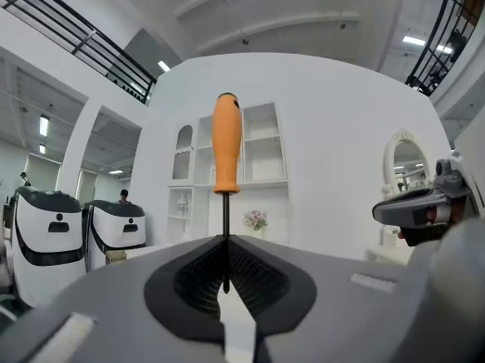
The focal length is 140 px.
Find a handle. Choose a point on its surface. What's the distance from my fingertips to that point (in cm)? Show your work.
Where the fingertips would meet: pixel (233, 234), depth ~ 11.0 cm
Handle: pixel (226, 114), depth ~ 12.0 cm
Ahead = object depth - fingertip depth = 12.0 - 11.0 = 1.0 cm
Right of the fingertips ~ -0.5 cm
Down from the fingertips ~ -10.4 cm
Distance = sqrt(ahead**2 + right**2 + down**2) = sqrt(1.0**2 + (-0.5)**2 + (-10.4)**2) = 10.5 cm
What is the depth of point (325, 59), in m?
1.097
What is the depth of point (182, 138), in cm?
124.8
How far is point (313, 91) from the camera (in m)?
1.089
